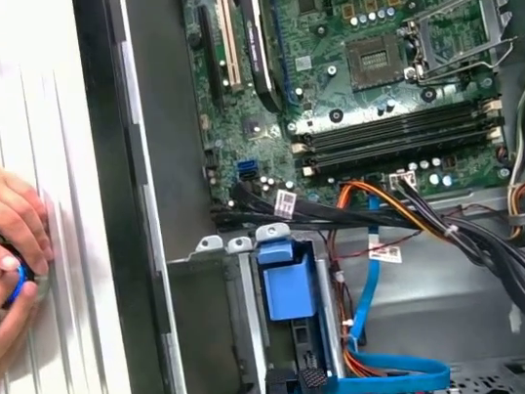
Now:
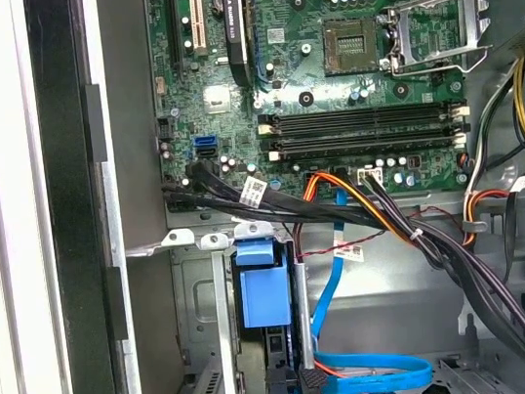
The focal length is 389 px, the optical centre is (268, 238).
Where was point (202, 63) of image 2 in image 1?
[239, 97]
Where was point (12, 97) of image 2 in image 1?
[90, 148]
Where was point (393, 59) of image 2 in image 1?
[418, 66]
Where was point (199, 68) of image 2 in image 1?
[237, 102]
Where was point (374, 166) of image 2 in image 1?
[406, 170]
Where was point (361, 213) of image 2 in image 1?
[393, 215]
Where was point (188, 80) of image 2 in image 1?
[229, 114]
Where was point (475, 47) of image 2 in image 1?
[499, 41]
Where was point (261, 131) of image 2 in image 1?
[294, 150]
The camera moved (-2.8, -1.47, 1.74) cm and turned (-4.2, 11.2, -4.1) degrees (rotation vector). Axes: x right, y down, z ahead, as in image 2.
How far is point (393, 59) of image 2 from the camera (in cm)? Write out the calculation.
Same point in image 1: (418, 66)
Lens distortion: small
Without the rotation = (418, 66) rotated by (4.2, -11.2, 4.1) degrees = (352, 50)
Disparity in x = 352 - 393 = -41 px
Pixels from centre = 352 - 268 = 84 px
Depth = (focal length * move right - pixels from centre * move ahead) / disparity = (389 * (-2.8) - 84 * 1.74) / (-41) = (-1089.2 - 146.16) / (-41) = -1235.36 / (-41) = 30.1 cm
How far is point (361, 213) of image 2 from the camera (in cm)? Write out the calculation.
Same point in image 1: (393, 215)
Lens distortion: small
Without the rotation = (393, 215) rotated by (4.2, -11.2, 4.1) degrees = (316, 194)
Disparity in x = 316 - 361 = -45 px
Pixels from centre = 316 - 268 = 48 px
Depth = (focal length * move right - pixels from centre * move ahead) / disparity = (389 * (-2.8) - 48 * 1.74) / (-45) = (-1089.2 - 83.52) / (-45) = -1172.72 / (-45) = 26.1 cm
